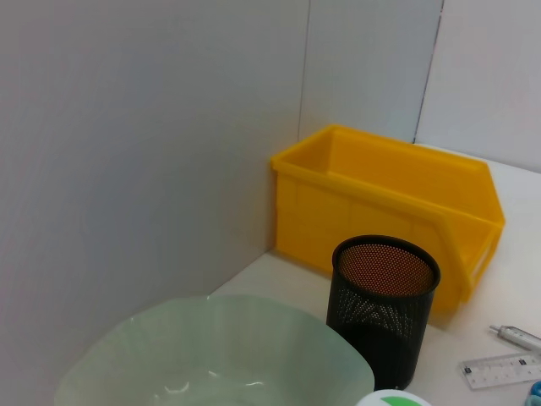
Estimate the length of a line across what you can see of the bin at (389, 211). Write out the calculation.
Real size ~ 25.3 cm
Opposite edges: (270, 159), (491, 258)
Apparent size = sqrt((491 - 270)**2 + (258 - 159)**2) = 242 px
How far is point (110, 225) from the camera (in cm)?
37.4
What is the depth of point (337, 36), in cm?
56.7
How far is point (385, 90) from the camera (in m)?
0.733
